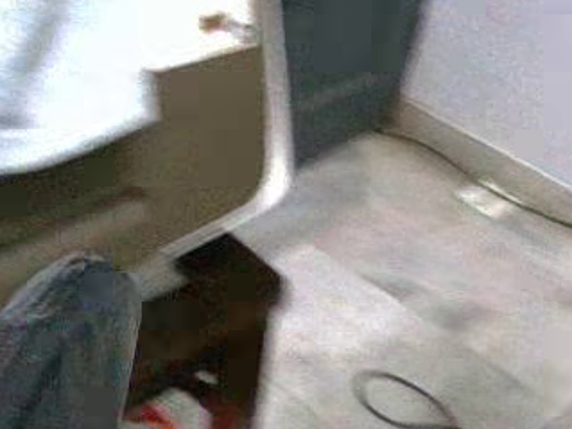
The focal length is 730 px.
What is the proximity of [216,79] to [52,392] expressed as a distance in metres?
0.40

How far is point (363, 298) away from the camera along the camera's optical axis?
4.013 feet

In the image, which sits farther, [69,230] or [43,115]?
[69,230]

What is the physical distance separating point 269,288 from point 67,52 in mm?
312

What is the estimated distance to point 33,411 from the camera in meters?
0.07

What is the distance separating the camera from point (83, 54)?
0.34 m

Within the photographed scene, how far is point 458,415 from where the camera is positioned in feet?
3.43

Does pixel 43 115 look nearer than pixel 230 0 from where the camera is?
Yes

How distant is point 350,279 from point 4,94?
986mm

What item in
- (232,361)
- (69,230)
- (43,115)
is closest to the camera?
(43,115)

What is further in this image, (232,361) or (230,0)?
(232,361)

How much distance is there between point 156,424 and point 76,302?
810 mm

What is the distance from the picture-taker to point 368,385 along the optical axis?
1075 mm

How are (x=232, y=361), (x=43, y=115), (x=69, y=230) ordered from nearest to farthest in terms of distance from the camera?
1. (x=43, y=115)
2. (x=69, y=230)
3. (x=232, y=361)

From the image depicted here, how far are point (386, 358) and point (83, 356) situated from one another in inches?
42.50

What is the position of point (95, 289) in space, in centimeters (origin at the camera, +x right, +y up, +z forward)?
(-2.3, -0.9, 8.8)

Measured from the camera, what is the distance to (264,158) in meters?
0.51

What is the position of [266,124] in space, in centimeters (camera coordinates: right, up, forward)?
(-1.4, 6.0, 50.7)

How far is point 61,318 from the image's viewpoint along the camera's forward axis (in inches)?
3.05

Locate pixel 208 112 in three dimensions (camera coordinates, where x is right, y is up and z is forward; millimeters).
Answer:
(-48, 62, 458)

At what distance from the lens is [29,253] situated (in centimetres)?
38.5

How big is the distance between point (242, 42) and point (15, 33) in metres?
0.18

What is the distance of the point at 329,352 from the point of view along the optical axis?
1114 millimetres
